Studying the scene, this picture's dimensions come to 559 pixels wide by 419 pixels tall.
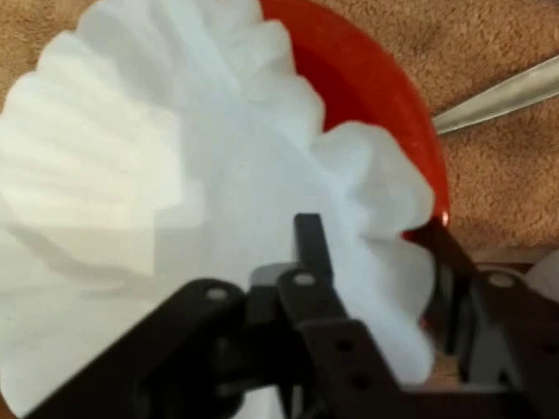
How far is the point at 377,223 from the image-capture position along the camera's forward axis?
15.6cm

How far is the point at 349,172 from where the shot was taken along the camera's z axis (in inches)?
6.32

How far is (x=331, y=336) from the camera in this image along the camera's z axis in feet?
0.330

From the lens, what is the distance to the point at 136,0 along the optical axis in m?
0.174

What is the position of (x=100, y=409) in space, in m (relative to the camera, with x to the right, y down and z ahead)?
(-0.027, 0.030, 0.088)

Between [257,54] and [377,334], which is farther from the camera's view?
[257,54]

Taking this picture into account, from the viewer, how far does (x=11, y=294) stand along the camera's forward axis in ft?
0.567

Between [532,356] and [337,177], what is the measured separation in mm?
77

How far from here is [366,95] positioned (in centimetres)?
18.5

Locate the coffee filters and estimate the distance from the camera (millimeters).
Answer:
[89, 181], 183 millimeters

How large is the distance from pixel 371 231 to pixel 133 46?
0.291ft

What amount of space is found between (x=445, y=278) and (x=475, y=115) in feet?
0.465

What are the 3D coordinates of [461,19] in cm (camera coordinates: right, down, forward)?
(8.3, -8.7, 27.4)

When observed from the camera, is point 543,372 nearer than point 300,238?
Yes

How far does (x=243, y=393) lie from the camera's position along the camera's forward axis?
0.123 metres

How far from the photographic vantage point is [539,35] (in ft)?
0.881

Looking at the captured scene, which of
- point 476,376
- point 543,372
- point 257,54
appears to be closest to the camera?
point 543,372
